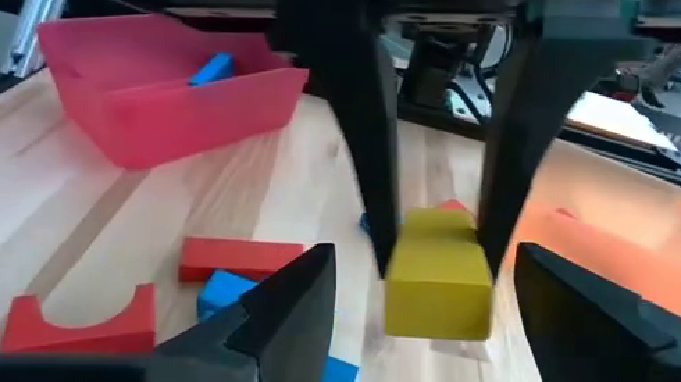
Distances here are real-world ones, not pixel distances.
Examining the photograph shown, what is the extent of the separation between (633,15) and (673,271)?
28.3 cm

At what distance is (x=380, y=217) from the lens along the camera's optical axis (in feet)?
0.43

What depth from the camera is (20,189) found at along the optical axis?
31.6 cm

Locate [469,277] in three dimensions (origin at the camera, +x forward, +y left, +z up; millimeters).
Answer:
(107, -31, -21)

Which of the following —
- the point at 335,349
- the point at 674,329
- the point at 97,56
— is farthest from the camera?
the point at 97,56

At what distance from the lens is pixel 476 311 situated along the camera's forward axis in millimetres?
104

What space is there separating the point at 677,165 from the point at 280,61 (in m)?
0.50

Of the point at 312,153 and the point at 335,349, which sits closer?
the point at 335,349

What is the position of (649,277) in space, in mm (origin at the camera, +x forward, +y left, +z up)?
(317, -234, -65)

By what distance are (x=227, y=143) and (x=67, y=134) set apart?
11.8 cm

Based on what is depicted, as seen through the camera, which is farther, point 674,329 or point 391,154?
point 391,154

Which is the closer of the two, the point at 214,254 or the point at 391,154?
the point at 391,154

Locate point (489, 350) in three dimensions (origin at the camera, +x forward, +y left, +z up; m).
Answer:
(0.290, -0.099, -0.106)

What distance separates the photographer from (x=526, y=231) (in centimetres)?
33.9

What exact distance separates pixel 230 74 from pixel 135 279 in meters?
0.26

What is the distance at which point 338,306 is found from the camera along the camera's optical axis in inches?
11.63

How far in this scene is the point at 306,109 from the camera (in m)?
0.48

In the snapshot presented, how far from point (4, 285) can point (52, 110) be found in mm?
179

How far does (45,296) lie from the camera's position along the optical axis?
0.858 ft

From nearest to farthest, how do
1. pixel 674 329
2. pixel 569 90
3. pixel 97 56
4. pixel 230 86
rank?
pixel 674 329 < pixel 569 90 < pixel 230 86 < pixel 97 56

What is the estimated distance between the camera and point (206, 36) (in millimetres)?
457

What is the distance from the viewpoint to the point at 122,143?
0.33 meters

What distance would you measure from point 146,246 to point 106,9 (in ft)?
1.02
